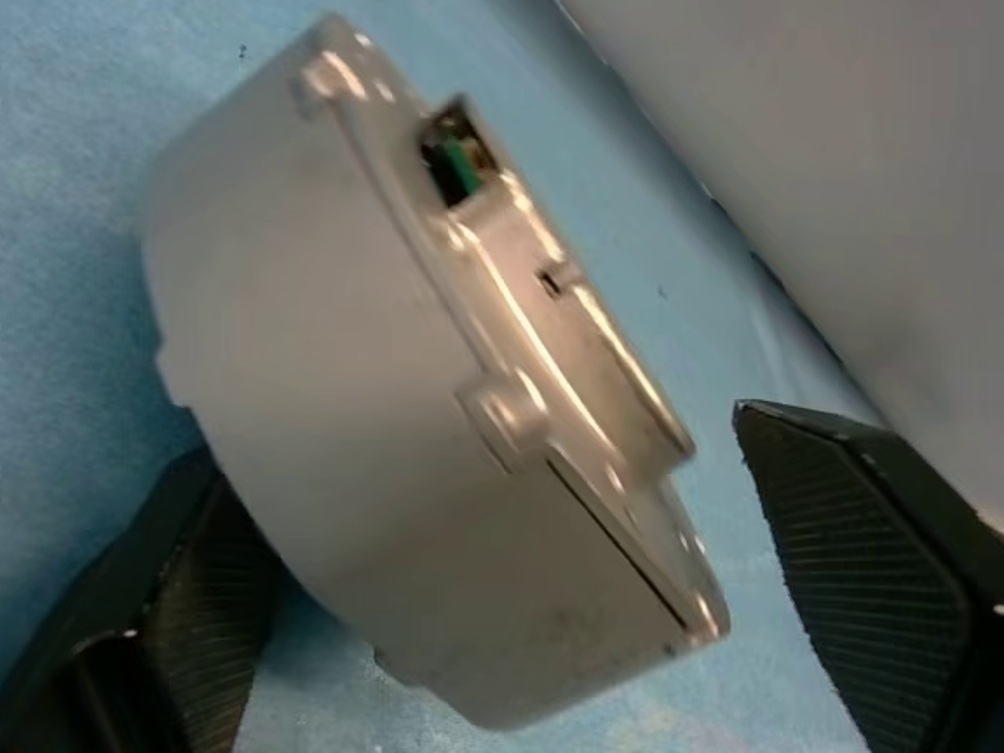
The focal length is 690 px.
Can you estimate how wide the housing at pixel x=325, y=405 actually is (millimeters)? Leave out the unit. 46
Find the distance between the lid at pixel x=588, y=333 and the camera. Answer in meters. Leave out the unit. 0.079
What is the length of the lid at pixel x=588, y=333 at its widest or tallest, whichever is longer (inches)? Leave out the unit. 3.4
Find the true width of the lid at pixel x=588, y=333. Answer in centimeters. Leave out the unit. 4.6
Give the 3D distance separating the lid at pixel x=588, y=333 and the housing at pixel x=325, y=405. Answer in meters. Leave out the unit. 0.031
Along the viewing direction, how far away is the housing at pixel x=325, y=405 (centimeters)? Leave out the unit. 6.9
